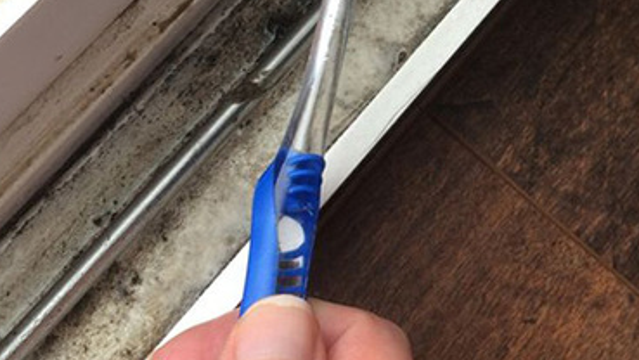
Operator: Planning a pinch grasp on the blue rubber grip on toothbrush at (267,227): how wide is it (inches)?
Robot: roughly 0.5 inches
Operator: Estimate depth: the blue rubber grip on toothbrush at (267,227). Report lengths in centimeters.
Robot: Somewhere near 38.2 centimeters.
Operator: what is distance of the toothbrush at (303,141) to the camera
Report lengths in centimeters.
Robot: Depth: 40.2 centimeters.
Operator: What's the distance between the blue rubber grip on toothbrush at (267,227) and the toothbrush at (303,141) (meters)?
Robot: Best guess: 0.027 meters.
